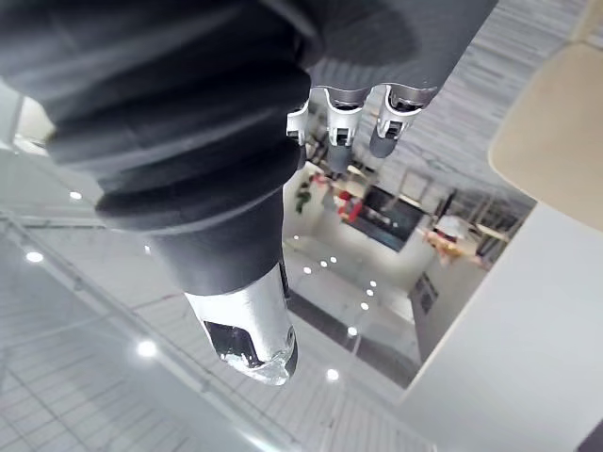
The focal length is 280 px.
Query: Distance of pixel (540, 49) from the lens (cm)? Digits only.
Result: 107.6
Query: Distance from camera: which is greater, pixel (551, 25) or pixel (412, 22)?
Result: pixel (551, 25)
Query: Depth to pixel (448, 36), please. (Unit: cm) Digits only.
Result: 7.0
